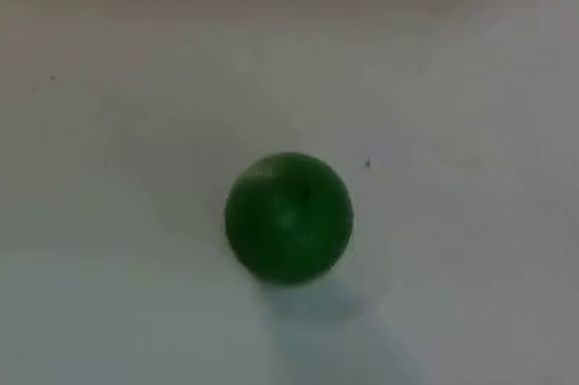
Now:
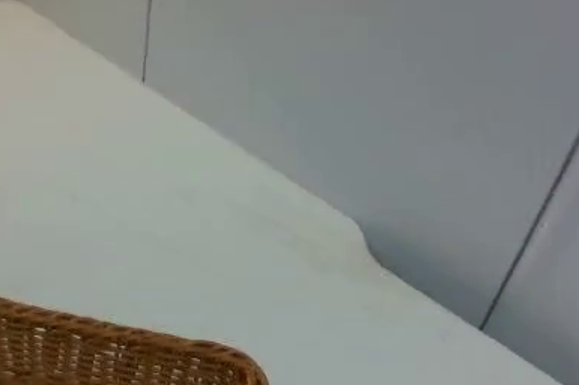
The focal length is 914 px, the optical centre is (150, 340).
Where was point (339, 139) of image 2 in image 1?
out of view
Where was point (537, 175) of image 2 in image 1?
out of view
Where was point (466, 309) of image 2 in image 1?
out of view
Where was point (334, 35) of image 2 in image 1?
out of view
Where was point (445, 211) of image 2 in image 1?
out of view
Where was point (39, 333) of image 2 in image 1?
out of view
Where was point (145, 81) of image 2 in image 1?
out of view
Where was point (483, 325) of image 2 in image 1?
out of view
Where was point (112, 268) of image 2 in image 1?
out of view
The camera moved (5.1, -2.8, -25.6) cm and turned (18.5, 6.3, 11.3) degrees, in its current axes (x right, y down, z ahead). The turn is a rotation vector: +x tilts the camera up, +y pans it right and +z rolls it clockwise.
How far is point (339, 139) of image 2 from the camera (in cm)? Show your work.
Same point in image 1: out of view, so can't triangulate
Depth by eye: about 77.5 cm
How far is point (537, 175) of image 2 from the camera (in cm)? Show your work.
Same point in image 1: out of view, so can't triangulate
Depth by eye: about 65.9 cm
